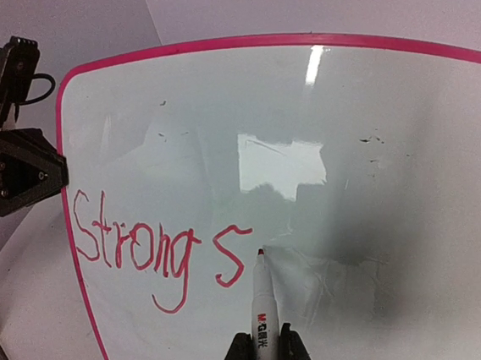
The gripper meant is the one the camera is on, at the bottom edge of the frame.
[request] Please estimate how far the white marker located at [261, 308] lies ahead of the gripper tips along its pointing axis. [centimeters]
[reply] 0.6 cm.
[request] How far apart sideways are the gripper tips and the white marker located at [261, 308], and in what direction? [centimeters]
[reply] 0.4 cm left.
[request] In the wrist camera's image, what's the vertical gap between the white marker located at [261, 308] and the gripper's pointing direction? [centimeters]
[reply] 1.2 cm up.
